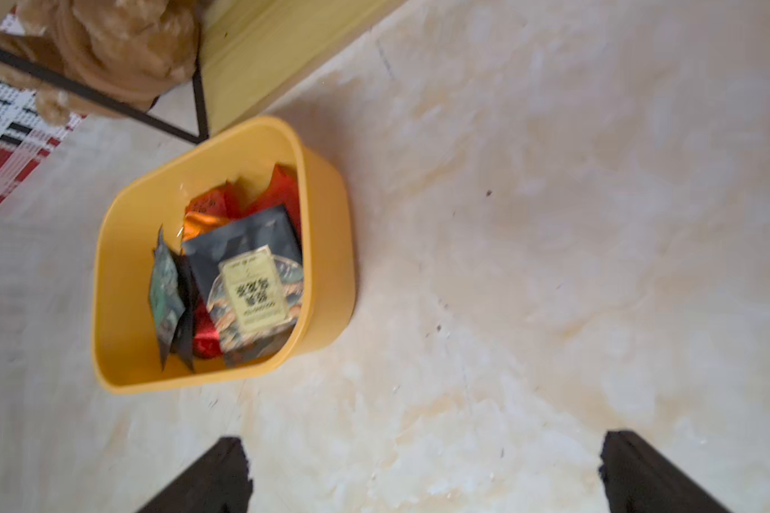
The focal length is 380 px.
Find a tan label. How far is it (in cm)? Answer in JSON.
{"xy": [251, 278], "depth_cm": 27.3}
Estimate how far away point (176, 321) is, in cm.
27.8
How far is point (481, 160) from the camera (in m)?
0.26
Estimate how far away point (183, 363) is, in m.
0.30
